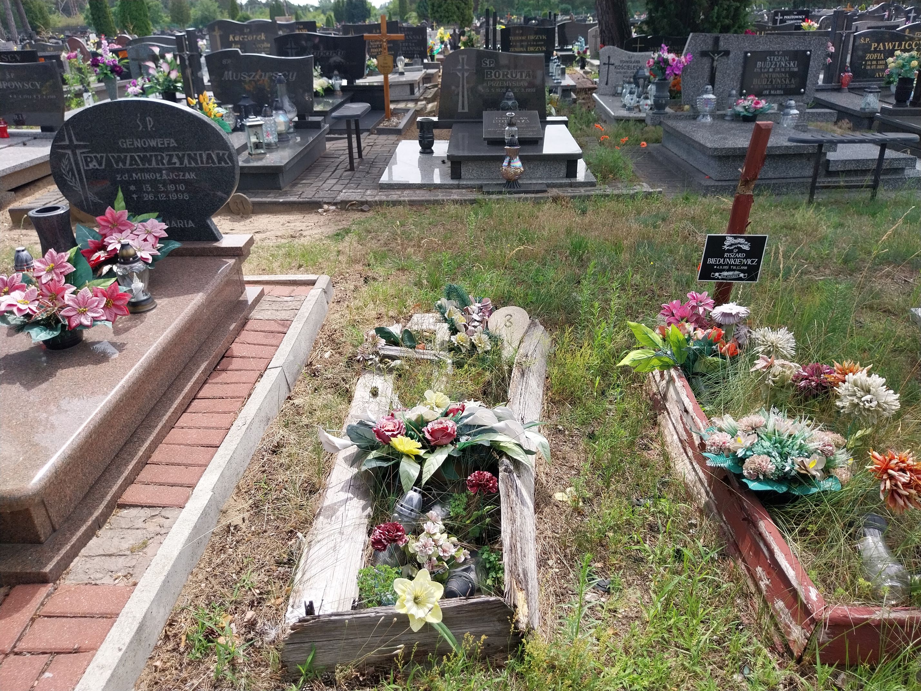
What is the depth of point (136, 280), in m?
2.743
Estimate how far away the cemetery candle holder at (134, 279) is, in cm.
281.0
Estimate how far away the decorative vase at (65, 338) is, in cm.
256.5
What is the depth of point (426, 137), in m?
6.610
